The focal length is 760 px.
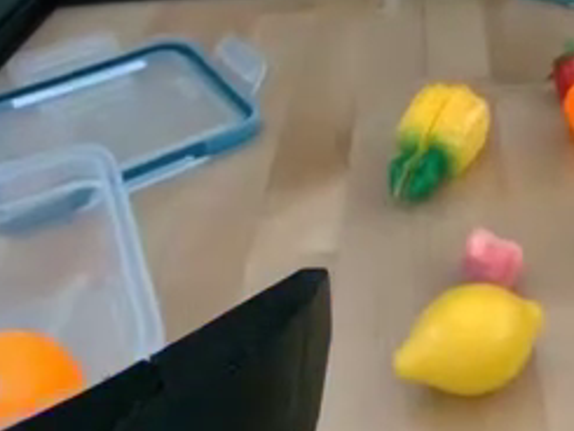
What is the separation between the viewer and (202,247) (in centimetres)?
42.4

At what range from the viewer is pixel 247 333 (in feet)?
0.279

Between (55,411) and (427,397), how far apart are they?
10.38 inches

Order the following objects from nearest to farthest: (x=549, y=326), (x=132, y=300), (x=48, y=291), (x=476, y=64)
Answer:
(x=132, y=300) < (x=549, y=326) < (x=48, y=291) < (x=476, y=64)

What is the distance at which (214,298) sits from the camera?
0.390 meters

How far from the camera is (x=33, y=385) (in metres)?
0.305

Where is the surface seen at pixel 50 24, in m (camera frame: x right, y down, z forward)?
(-0.199, -0.167, 0.705)

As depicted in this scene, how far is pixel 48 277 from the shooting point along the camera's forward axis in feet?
1.407

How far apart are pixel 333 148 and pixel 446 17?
0.641ft

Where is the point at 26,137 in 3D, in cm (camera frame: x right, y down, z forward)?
(-16.5, -5.3, 54.2)

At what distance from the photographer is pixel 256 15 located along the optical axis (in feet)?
2.152

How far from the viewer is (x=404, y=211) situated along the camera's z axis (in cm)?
41.4

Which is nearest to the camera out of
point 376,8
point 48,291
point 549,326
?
point 549,326

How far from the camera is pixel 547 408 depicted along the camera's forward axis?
298mm

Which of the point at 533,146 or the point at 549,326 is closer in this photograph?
the point at 549,326

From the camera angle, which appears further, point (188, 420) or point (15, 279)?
point (15, 279)

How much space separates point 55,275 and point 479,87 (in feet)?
0.925

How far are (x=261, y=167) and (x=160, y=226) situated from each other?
0.069 metres

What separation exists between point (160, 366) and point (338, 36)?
545 mm

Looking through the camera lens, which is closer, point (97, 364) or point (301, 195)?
point (97, 364)

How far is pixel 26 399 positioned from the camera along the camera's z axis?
0.300 m

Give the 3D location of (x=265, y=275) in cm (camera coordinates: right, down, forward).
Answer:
(-0.8, 3.0, 39.7)

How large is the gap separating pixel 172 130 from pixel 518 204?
235 millimetres
